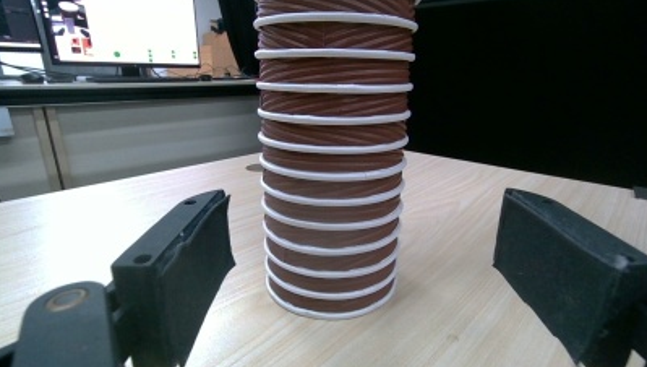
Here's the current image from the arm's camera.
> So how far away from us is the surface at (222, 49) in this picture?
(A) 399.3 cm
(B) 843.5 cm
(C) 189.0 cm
(C) 189.0 cm
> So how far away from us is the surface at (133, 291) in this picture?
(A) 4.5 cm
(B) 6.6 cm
(B) 6.6 cm
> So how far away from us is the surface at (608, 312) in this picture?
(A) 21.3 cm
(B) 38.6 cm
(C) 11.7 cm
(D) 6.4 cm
(D) 6.4 cm
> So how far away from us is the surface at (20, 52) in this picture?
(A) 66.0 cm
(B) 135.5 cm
(B) 135.5 cm
